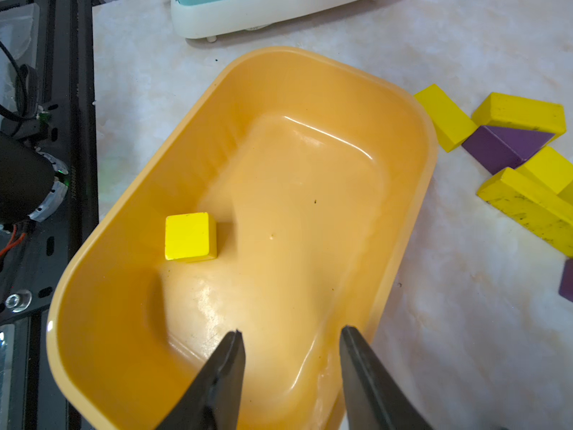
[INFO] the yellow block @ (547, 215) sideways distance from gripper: Right by 189 millimetres.
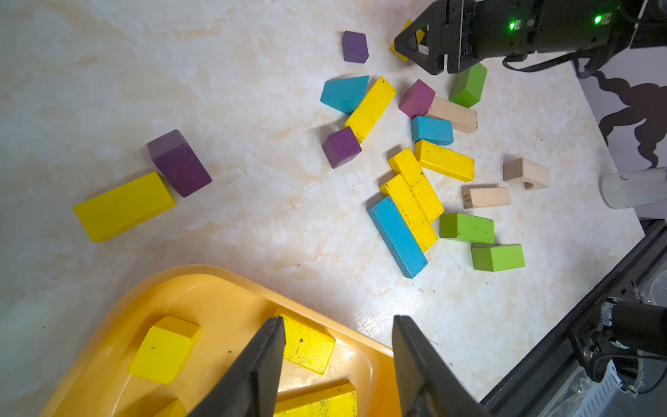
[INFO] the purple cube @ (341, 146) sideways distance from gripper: Right by 6 millimetres.
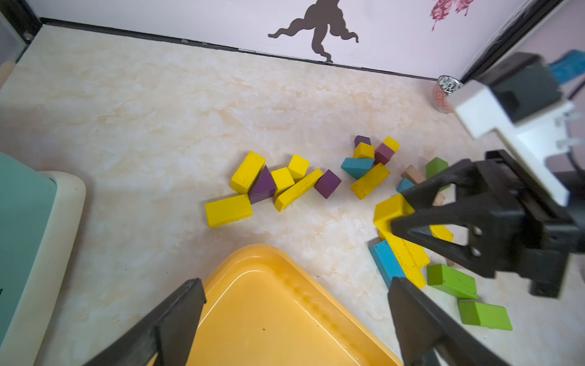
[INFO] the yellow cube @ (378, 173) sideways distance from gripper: Right by 163 millimetres.
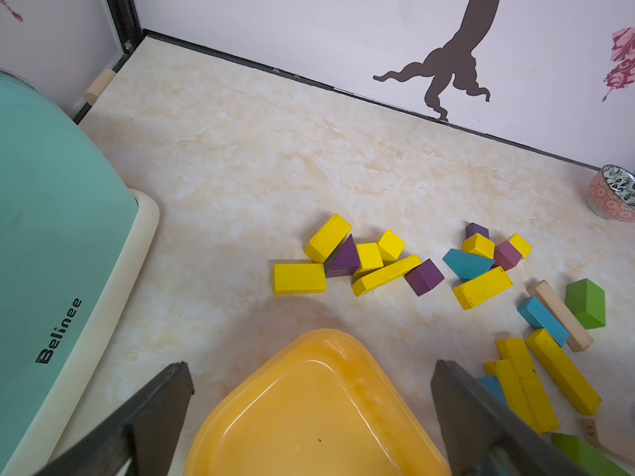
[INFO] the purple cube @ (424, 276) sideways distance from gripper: Right by 143 millimetres.
